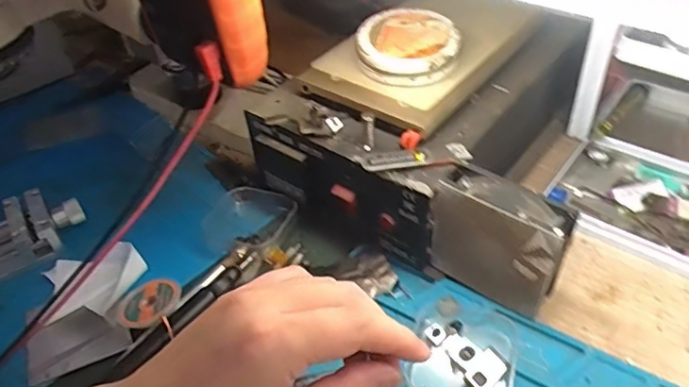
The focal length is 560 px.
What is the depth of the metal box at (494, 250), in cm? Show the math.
Edge pixels: (431, 203), (559, 267)
True size: about 9.3 cm
Size in the image = sqrt((559 - 431)^2 + (267 - 203)^2) = 143 px
Depth = focal length * true size / size in the image = 560 * 9.3 / 143 = 36.4 cm
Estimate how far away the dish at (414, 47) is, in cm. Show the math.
Edge pixels: (356, 45), (461, 45)
True size: about 7.8 cm
Size in the image = 461 - 356 = 105 px
Depth = focal length * true size / size in the image = 560 * 7.8 / 105 = 41.6 cm
